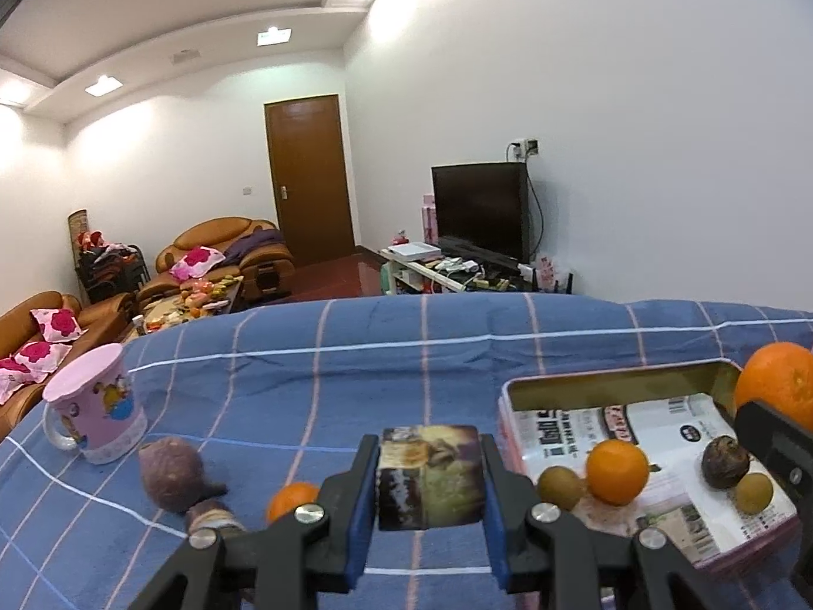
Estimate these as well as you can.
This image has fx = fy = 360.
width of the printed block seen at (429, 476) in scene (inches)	1.1
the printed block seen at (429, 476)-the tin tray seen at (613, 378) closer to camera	printed block
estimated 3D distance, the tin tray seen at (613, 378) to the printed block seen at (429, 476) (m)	0.186
